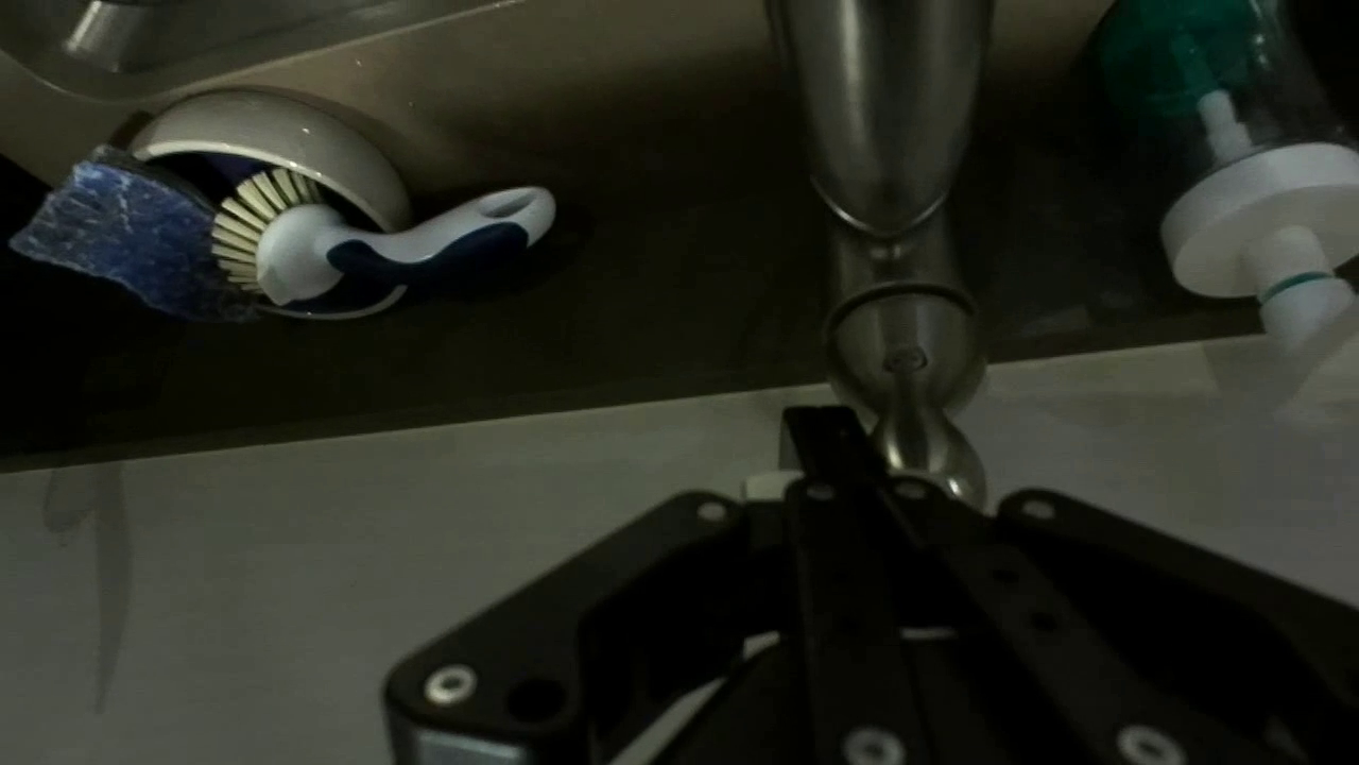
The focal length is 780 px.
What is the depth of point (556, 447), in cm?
39.2
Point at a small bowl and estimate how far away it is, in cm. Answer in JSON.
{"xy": [261, 129], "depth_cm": 33.9}
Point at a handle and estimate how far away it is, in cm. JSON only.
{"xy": [488, 230], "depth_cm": 36.3}
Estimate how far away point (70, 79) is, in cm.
35.8
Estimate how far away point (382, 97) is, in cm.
35.4
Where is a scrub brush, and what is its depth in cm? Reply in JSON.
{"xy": [285, 242], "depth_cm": 35.9}
